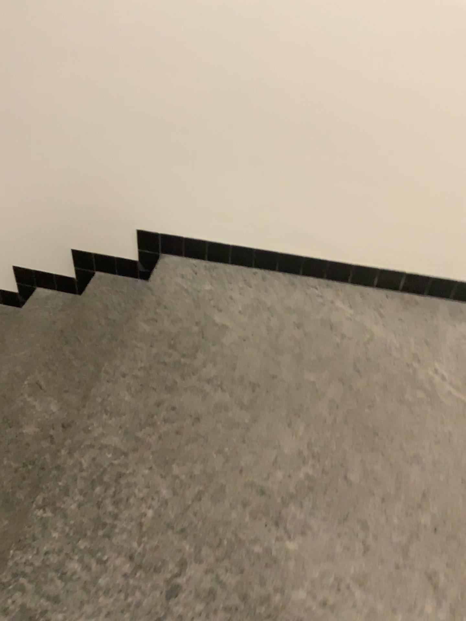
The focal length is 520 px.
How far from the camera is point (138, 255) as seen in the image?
86.5 inches

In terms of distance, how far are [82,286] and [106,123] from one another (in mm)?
772

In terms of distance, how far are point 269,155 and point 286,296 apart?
54 centimetres

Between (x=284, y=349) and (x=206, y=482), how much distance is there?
576 millimetres

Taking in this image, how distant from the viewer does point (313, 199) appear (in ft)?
6.19

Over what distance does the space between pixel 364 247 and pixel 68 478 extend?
4.30ft

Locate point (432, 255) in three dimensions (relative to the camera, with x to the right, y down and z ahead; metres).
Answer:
(0.75, -0.19, 1.95)

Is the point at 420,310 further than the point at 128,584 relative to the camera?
Yes

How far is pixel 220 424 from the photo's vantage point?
154cm

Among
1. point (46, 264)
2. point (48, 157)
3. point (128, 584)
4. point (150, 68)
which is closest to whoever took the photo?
point (128, 584)

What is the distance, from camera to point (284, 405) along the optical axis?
1.61 meters

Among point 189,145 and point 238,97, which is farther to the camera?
point 189,145

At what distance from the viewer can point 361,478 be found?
1.43 metres

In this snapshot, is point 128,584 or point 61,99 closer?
point 128,584

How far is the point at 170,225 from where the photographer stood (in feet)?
6.82

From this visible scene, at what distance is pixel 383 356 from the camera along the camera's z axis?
1.80 m

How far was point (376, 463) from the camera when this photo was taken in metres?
1.47

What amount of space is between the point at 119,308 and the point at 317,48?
1.22 metres

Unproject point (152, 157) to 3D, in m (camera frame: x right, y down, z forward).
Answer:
(-0.29, -0.54, 1.90)

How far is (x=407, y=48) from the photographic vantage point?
5.01 ft

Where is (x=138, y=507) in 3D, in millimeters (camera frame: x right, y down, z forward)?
(-241, 522, 1329)

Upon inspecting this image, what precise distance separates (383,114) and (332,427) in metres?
1.00

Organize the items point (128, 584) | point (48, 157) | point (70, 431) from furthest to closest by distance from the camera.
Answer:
point (48, 157) → point (70, 431) → point (128, 584)
